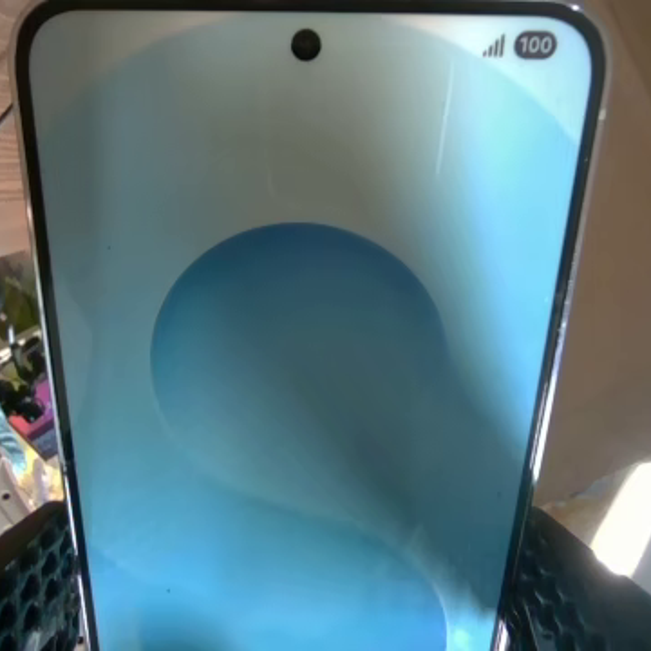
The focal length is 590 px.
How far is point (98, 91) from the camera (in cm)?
7.4
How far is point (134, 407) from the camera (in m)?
0.089
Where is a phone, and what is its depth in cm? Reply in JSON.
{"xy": [308, 160], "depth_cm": 7.6}
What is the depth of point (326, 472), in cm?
9.2
